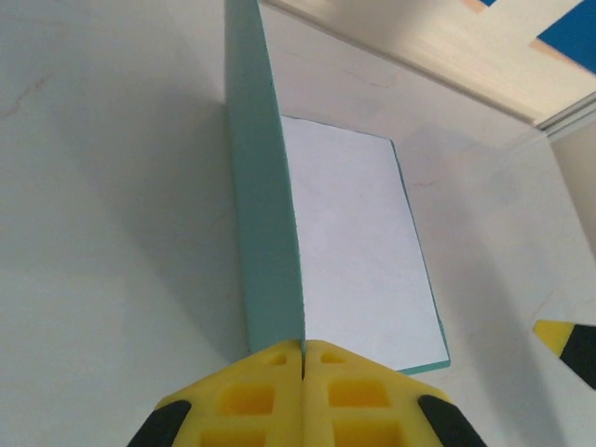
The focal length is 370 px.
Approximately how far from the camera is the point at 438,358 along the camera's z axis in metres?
0.412

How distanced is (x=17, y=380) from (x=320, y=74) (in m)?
0.463

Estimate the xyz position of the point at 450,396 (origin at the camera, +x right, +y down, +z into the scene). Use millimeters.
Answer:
(167, 191, 401)

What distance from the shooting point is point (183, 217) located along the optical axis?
33.1cm

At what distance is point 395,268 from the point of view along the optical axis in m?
0.432

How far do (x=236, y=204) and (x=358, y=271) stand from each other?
0.501ft

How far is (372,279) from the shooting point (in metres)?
0.409

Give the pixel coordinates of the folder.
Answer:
(266, 241)

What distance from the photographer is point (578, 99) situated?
0.789 m

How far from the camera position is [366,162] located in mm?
482

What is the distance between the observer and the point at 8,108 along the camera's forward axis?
295 mm

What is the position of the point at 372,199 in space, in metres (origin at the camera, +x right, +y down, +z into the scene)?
(0.093, -0.029, 0.459)

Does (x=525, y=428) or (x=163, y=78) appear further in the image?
(x=525, y=428)

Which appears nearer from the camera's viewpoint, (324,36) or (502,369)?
(502,369)

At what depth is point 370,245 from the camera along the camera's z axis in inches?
16.82

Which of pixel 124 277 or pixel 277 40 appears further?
pixel 277 40

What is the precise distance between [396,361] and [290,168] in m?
0.238

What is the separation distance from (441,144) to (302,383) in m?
0.589
